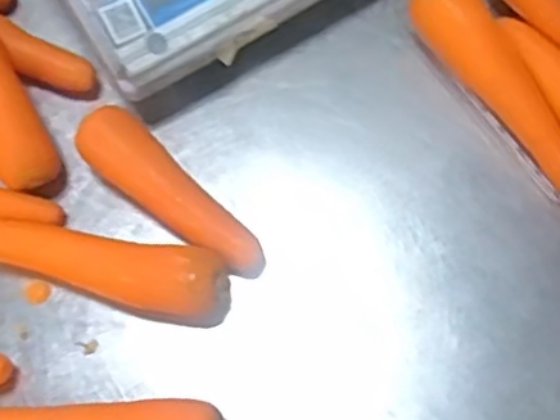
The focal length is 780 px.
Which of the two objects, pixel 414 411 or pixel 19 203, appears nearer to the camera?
pixel 414 411

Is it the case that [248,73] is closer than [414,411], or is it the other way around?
[414,411]

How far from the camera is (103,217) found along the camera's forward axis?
0.590 m

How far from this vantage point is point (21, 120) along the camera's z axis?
1.902 feet

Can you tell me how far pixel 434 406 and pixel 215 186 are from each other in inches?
8.91

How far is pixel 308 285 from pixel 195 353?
93 mm

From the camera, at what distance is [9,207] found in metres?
0.569

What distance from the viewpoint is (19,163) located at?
573 millimetres

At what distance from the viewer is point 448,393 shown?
0.520m

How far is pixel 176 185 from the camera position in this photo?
55.7 cm

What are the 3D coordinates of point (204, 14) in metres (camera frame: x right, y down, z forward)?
(-0.054, -0.141, 0.578)

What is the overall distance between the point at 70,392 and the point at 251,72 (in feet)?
0.899

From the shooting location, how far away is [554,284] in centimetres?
54.0

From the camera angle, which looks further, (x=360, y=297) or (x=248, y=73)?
(x=248, y=73)

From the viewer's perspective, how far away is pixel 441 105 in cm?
59.2

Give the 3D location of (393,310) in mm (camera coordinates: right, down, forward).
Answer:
(81, 71, 548)

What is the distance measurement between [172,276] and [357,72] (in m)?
0.216

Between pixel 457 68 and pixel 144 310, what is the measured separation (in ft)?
0.939

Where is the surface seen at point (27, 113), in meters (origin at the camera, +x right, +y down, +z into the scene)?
(-0.183, -0.070, 0.586)

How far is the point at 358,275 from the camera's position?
56.2 centimetres

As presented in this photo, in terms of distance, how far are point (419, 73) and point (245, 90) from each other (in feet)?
0.442
